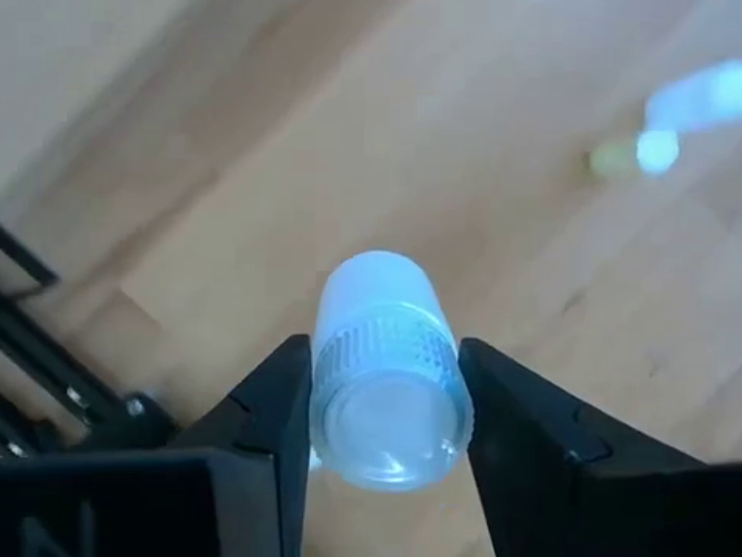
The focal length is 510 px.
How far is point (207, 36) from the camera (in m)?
0.33
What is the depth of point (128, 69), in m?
0.20
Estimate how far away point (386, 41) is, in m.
0.34
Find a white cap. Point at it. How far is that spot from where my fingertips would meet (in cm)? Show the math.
Where the fingertips would meet: pixel (391, 370), depth ≈ 11.0 cm
White cap: pixel (657, 147), depth ≈ 30.4 cm
Forward = object depth - fingertip depth = 30.4 - 11.0 = 19.4 cm
Right of the fingertips ≈ 18.0 cm
Down from the fingertips ≈ -10.1 cm
Distance = sqrt(forward^2 + right^2 + down^2) = sqrt(19.4^2 + 18.0^2 + (-10.1)^2) = 28.3 cm
